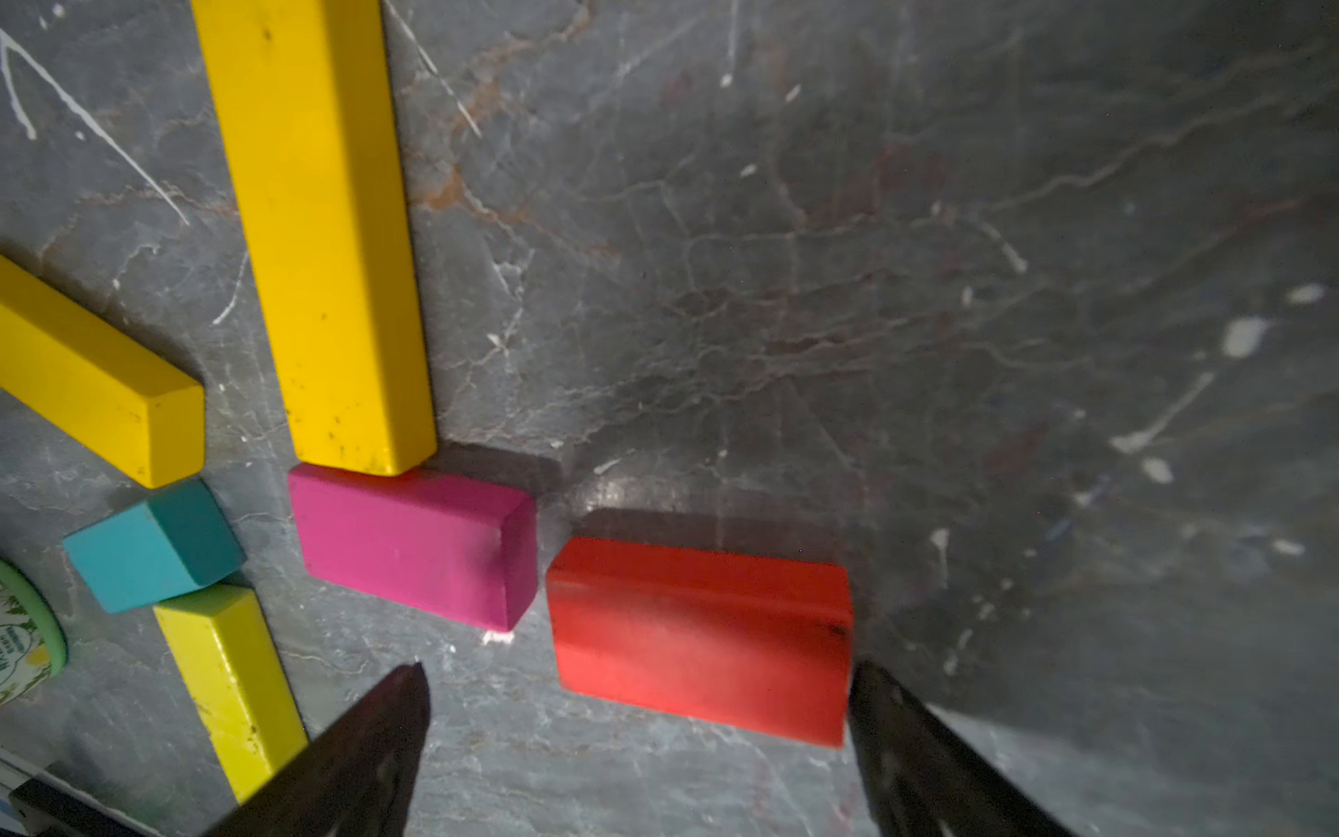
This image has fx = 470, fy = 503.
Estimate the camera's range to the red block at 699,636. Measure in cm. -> 9.1
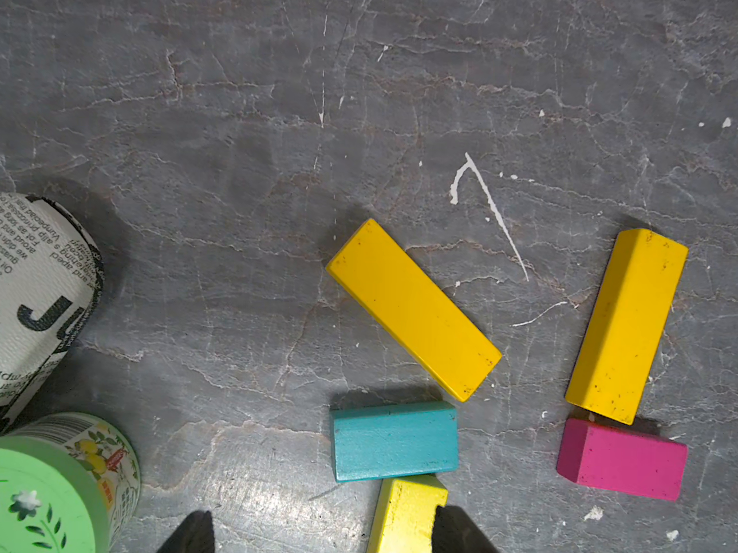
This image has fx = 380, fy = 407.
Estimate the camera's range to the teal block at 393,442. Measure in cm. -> 18.4
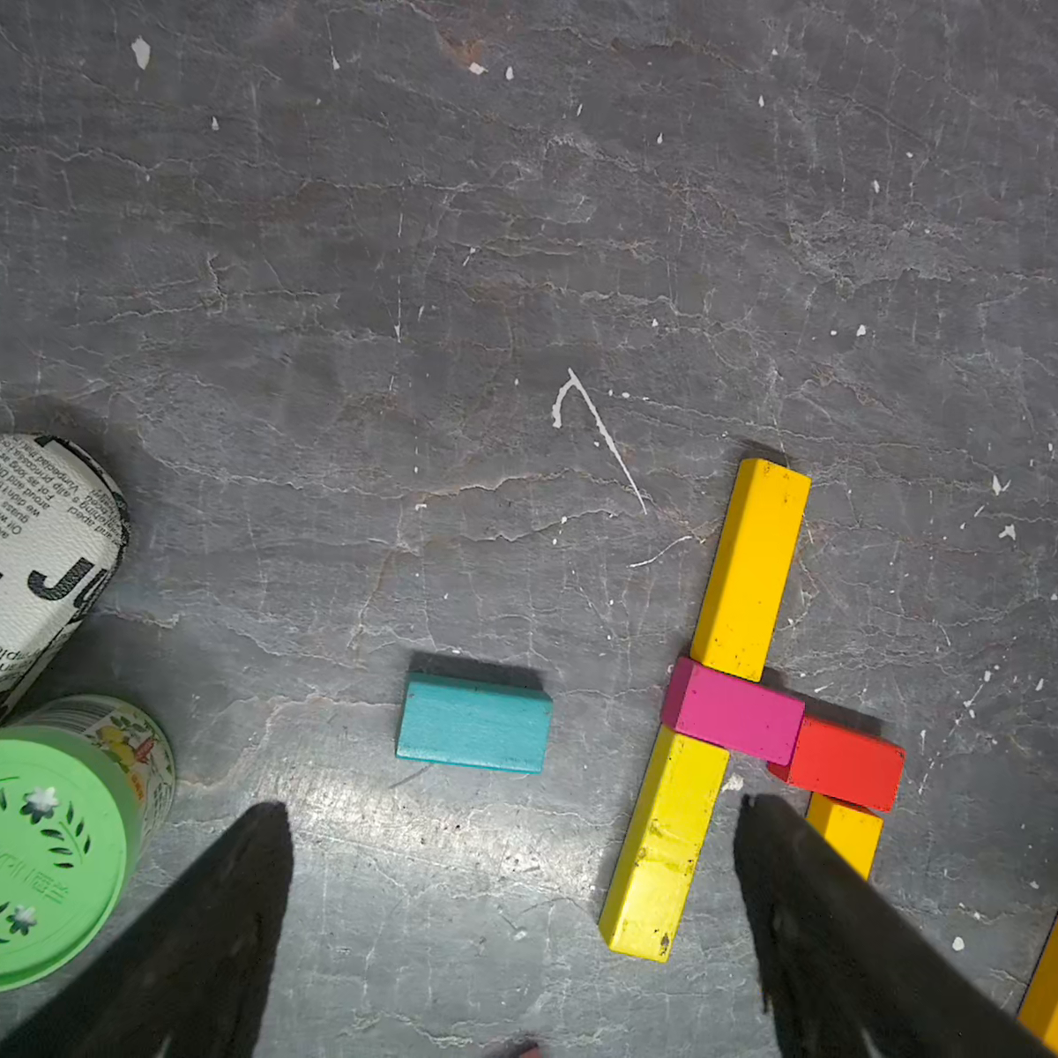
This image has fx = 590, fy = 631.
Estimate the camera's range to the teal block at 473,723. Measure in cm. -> 23.6
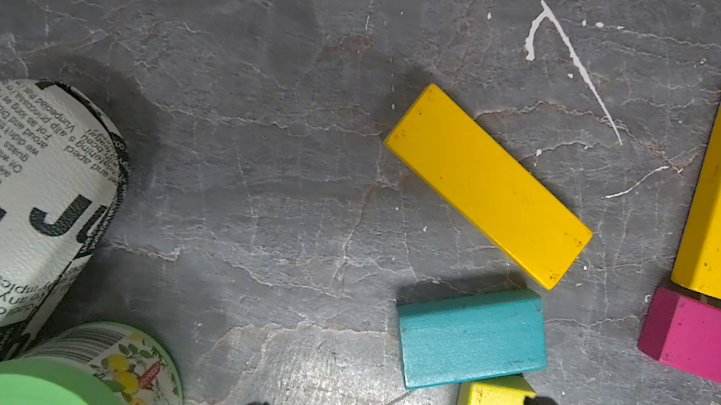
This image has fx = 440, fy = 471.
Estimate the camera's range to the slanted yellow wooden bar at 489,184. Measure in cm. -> 18.2
